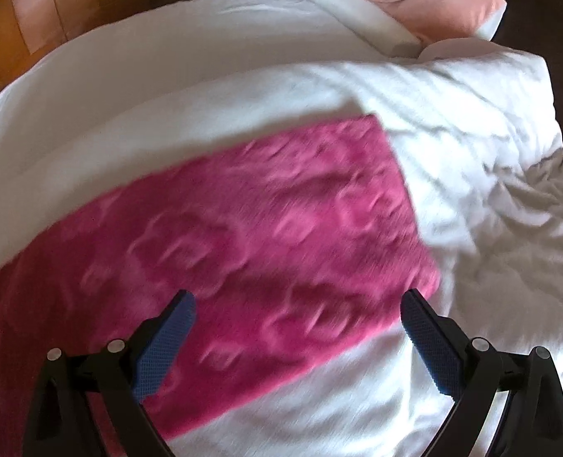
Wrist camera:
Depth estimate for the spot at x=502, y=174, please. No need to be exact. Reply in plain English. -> Somewhere near 28 cm.
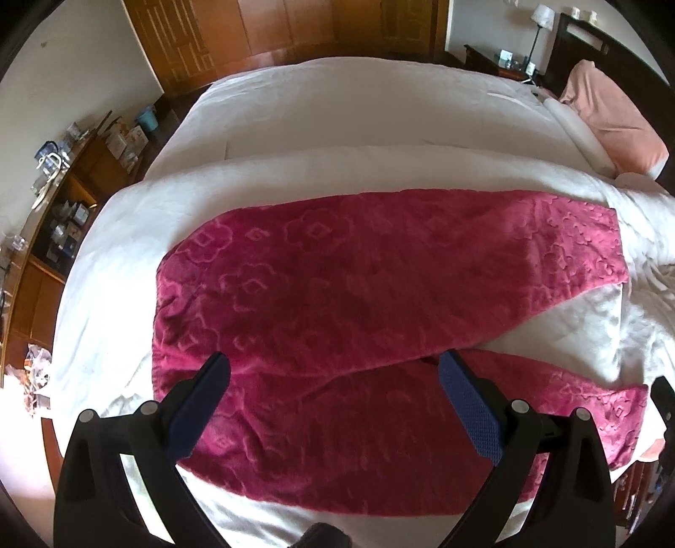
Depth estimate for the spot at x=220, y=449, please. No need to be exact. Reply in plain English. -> Somewhere near 29 cm.
